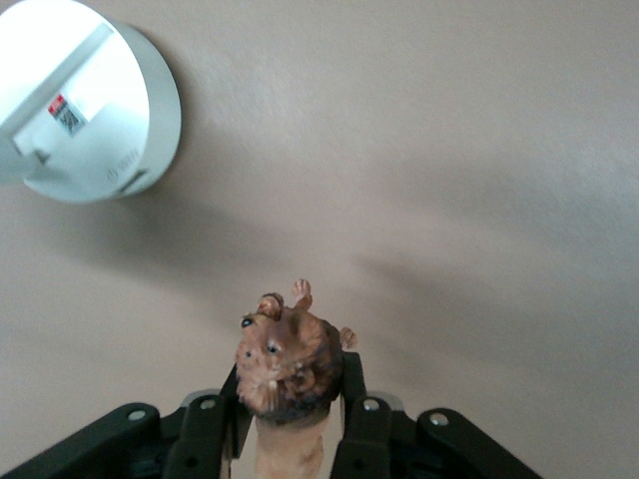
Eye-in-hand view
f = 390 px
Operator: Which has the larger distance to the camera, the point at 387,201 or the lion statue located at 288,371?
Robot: point at 387,201
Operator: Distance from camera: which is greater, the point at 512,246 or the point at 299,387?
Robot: point at 512,246
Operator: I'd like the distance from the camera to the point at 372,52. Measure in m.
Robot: 0.227
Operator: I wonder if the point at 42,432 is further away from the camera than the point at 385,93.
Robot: Yes.
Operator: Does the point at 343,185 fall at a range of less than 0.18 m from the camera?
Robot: No.
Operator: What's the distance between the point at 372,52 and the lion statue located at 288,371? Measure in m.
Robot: 0.194
